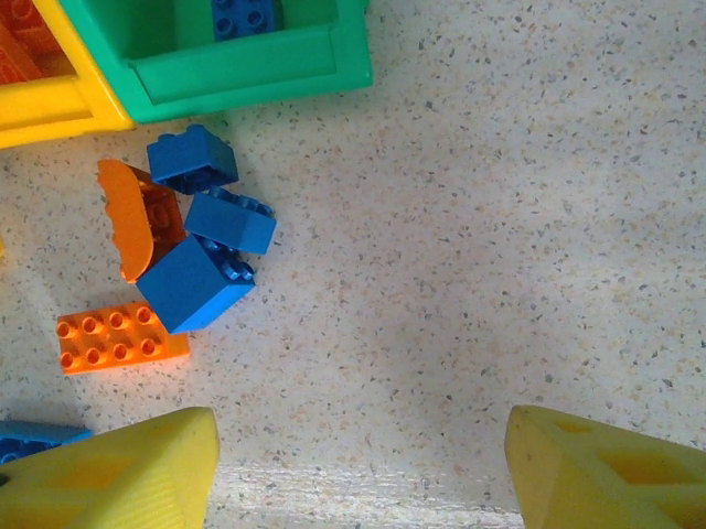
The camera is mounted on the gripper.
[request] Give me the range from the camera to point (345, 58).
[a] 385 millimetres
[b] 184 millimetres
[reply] [b]
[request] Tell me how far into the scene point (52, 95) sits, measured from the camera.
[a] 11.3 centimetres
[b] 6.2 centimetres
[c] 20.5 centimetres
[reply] [c]
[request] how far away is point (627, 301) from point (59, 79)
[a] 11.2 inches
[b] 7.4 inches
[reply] [a]
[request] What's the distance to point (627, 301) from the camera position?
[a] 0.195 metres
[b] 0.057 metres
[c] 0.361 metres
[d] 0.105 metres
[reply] [a]
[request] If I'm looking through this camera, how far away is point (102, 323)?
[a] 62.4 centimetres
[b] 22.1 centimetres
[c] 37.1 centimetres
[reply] [b]
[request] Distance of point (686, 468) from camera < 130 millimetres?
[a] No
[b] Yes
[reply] [b]
